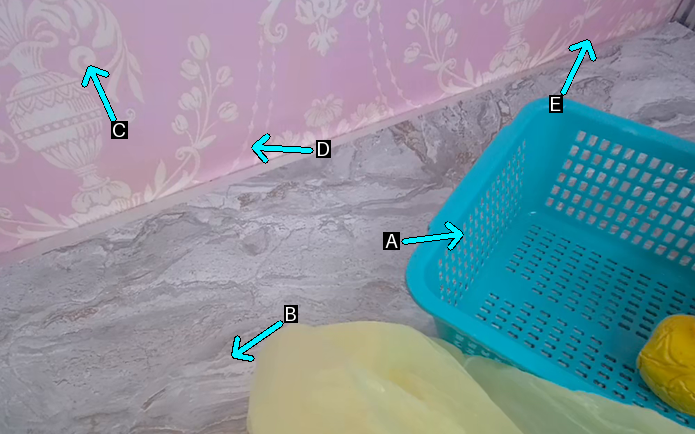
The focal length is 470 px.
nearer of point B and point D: Point B
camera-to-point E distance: 74.3 cm
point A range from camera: 38.9 cm
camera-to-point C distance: 44.5 cm
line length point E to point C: 66.4 cm
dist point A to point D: 29.6 cm
